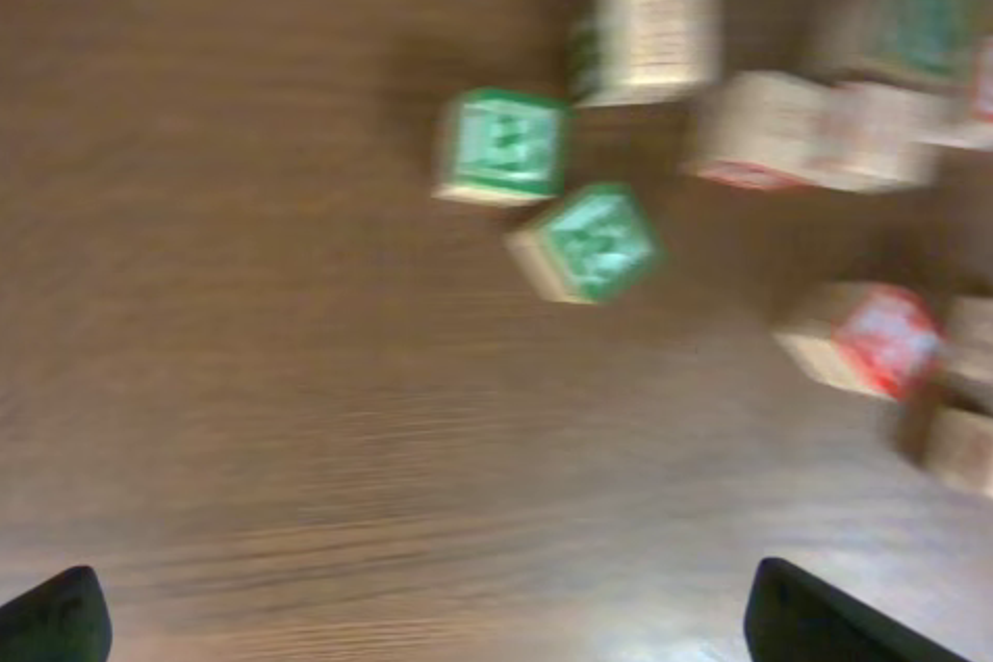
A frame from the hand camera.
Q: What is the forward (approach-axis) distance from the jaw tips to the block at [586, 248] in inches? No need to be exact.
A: Approx. 6 in.
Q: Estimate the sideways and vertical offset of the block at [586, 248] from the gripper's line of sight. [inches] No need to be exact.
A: You'd go 2 in right and 0 in up.
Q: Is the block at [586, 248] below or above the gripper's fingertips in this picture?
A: In the picture, the block at [586, 248] is above the gripper's fingertips.
